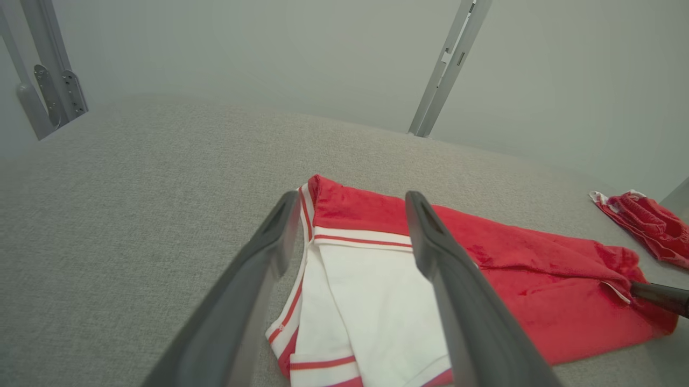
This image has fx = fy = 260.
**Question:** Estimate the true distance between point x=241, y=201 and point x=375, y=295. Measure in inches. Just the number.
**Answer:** 6.2

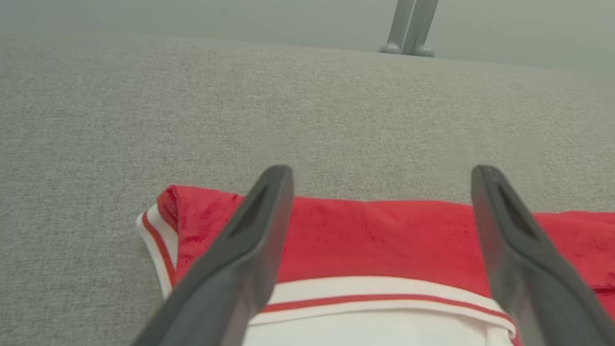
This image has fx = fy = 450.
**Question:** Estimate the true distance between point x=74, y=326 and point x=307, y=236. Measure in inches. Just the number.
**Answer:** 4.3

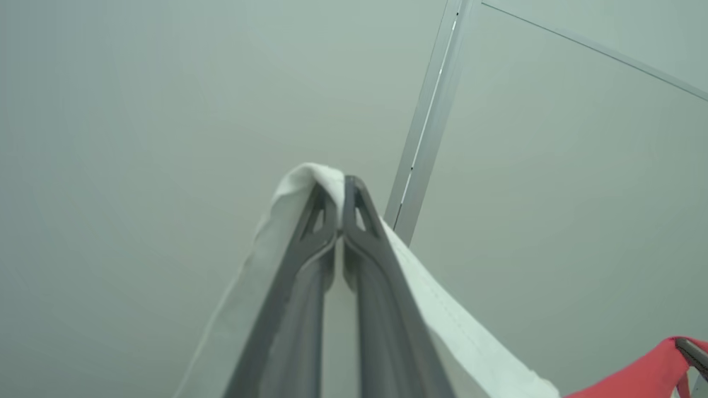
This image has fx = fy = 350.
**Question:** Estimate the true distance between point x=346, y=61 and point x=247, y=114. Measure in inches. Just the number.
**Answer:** 8.1

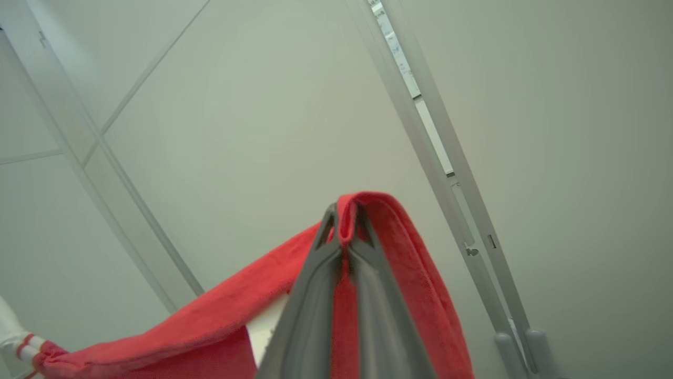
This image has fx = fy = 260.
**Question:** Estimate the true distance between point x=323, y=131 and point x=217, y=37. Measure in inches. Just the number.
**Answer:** 13.9

